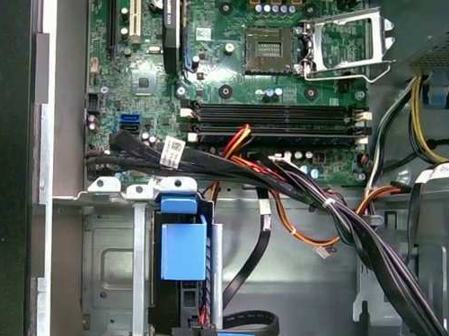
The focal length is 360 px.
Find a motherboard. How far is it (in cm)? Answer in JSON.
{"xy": [191, 64], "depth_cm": 30.8}
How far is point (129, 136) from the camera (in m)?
0.251
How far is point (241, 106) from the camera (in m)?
0.303
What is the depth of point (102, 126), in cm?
30.5
